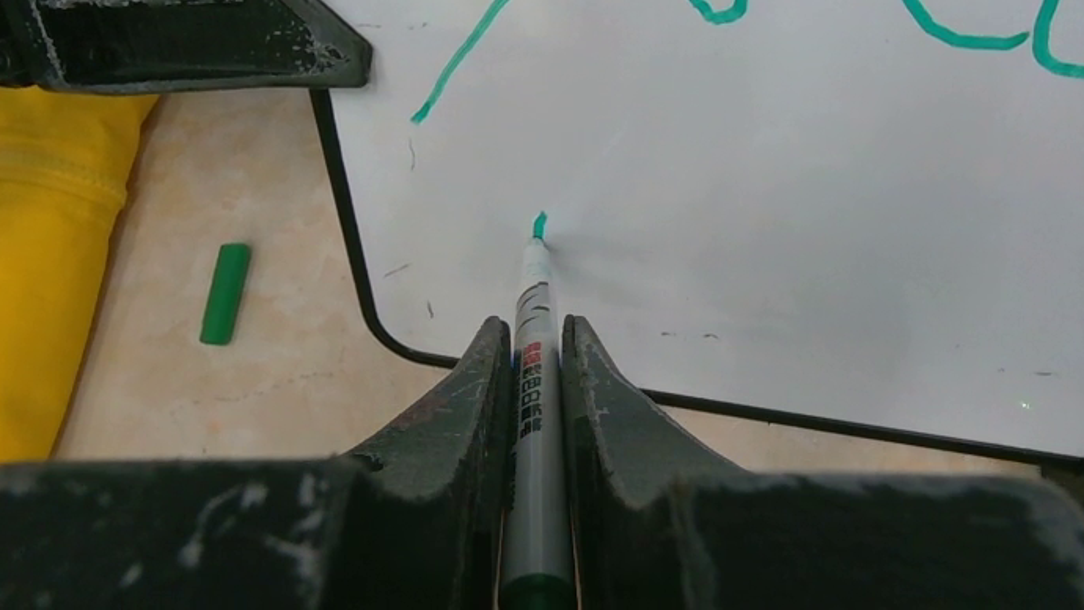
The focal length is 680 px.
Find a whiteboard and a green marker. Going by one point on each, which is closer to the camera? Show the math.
Whiteboard: at (836, 79), depth ≈ 15.8 cm
Green marker: at (234, 252), depth ≈ 28.2 cm
Comparison: 15.8 < 28.2
Closer: whiteboard
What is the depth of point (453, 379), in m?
0.104
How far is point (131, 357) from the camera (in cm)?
28.0
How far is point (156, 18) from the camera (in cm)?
18.0
